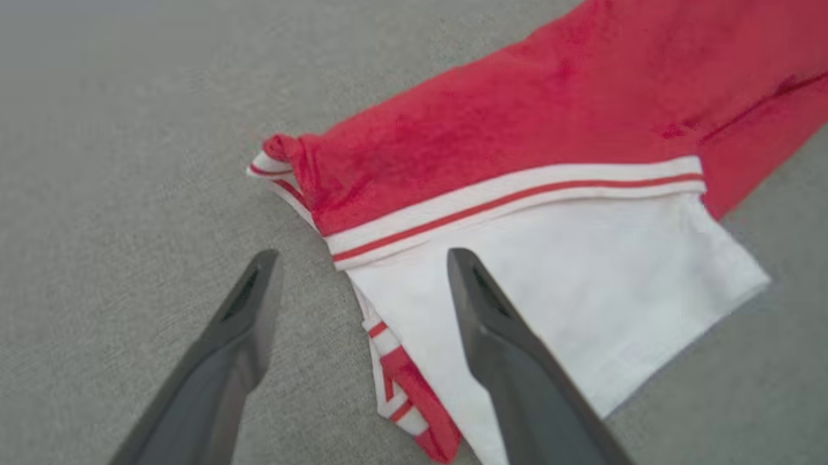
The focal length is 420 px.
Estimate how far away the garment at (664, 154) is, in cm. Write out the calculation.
Physical size ≈ 15.3 cm
Endpoints: (569, 13), (755, 290)
Size in the image = √((755 − 569)² + (290 − 13)²) = 334 px
Distance from the camera = focal length × physical size ÷ size in the image = 420 × 15.3 ÷ 334 = 19.2 cm
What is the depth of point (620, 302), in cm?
17.6
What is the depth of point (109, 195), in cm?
21.7
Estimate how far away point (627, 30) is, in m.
0.199
